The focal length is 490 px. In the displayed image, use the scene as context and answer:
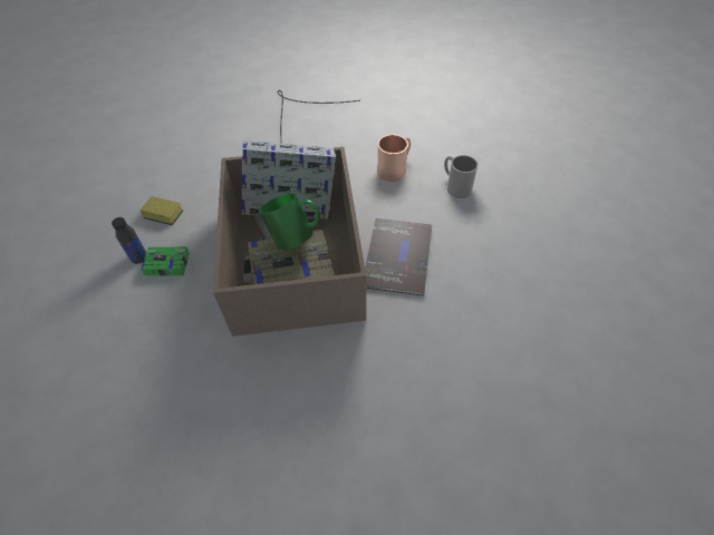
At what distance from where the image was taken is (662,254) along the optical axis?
47.64 inches

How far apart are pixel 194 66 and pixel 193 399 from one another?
1270mm

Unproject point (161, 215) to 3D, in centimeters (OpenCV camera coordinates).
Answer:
(-50.6, -13.4, 127.5)

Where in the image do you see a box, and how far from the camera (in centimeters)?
(287,175), 116.7 centimeters

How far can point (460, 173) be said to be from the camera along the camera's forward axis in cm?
127.1

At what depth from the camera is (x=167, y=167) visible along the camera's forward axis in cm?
143.4

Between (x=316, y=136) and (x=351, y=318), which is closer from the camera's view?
(x=351, y=318)

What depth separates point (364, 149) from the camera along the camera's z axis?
4.817 feet

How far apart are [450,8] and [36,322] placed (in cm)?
183.2

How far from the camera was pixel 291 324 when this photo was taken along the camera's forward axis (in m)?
1.084

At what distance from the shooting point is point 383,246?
48.17 inches

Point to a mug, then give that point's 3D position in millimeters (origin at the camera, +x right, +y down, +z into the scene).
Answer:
(393,162), at (98, -284, 1327)

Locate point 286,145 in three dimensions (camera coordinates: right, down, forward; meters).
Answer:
(-0.169, -0.291, 1.176)

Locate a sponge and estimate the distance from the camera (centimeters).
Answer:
(161,211), 128.3 centimeters

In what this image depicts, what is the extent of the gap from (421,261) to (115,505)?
2.619 feet

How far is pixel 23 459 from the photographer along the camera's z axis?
936mm

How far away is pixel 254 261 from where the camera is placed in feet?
3.721

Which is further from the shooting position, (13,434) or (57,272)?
(57,272)

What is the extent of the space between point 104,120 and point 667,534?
1.784m

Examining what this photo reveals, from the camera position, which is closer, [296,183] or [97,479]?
[97,479]
